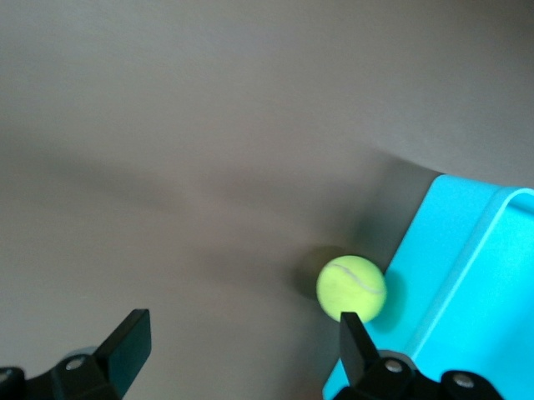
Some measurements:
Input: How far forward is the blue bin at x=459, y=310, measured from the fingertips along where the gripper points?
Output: approx. 21.1 cm
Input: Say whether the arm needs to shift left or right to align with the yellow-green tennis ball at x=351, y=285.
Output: right
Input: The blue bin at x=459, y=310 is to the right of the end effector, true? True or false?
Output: true
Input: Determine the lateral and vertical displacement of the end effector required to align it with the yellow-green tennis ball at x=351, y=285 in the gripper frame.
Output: right: 9.2 cm / down: 3.8 cm
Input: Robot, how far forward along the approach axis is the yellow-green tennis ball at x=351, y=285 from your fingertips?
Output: approx. 14.3 cm
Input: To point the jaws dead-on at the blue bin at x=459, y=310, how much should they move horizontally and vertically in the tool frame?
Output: right: 24.3 cm / down: 9.8 cm
